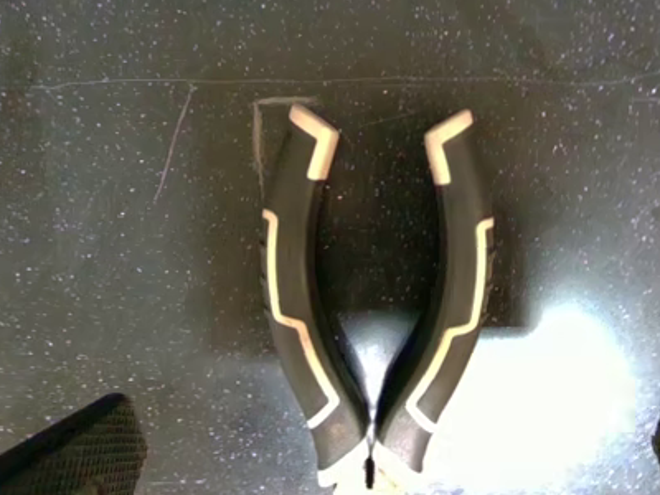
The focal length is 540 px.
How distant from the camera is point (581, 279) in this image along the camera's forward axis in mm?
140

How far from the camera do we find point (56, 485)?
8.5 cm

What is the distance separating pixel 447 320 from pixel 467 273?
13 millimetres

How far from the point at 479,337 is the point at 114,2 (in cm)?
13.0

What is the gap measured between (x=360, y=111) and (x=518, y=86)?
42 mm

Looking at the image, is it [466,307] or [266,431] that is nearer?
[466,307]

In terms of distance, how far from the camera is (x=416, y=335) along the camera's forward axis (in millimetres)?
147

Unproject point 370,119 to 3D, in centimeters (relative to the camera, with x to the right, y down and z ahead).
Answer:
(1.1, -3.3, 13.8)

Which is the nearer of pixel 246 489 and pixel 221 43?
pixel 221 43

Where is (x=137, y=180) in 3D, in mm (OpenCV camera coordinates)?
(-50, -18, 147)

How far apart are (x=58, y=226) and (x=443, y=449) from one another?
0.402 ft

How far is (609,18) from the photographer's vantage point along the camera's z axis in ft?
0.421

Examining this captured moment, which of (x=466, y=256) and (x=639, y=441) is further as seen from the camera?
(x=639, y=441)

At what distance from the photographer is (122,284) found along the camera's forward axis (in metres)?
0.153

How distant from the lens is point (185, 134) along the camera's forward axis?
14.4 cm

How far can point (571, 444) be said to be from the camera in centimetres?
14.8

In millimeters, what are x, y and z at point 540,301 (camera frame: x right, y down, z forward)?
(58, 15, 142)

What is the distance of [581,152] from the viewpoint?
0.134m

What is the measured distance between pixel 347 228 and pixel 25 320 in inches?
3.67

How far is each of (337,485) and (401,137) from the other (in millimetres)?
94

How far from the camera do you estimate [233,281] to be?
149 mm
